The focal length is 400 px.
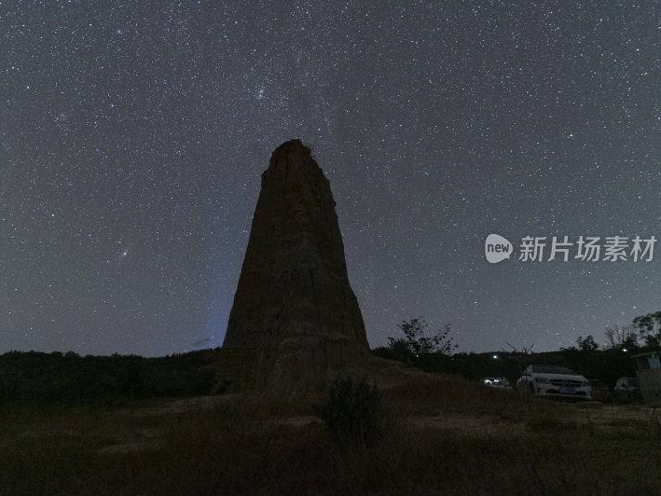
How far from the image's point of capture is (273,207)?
23.8 m

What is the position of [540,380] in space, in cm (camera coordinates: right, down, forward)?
(746, 474, 1452)

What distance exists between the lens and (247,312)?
22.6m

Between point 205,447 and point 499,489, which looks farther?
point 205,447

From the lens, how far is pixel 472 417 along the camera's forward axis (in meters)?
9.69

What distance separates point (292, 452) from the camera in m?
6.00

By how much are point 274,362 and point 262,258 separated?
7.34 metres

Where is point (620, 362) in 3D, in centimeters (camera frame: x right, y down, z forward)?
(2221, 877, 3146)

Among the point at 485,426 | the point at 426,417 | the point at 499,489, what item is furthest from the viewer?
the point at 426,417

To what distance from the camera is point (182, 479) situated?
16.3 feet

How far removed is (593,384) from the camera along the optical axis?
23.3 metres

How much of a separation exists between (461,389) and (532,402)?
2966 mm

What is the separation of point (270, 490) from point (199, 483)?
915 mm

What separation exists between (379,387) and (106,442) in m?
9.95

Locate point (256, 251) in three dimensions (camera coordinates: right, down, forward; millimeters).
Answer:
(-4380, 194, 23549)

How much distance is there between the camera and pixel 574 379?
1439cm

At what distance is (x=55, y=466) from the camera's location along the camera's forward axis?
6802 millimetres

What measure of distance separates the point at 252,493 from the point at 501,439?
4113 mm

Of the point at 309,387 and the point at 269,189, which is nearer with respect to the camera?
the point at 309,387

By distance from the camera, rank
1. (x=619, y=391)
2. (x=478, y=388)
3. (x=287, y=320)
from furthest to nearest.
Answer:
(x=619, y=391) > (x=287, y=320) > (x=478, y=388)

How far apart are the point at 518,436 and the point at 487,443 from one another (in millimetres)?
1090

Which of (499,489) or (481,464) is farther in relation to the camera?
(481,464)

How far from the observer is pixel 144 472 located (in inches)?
213
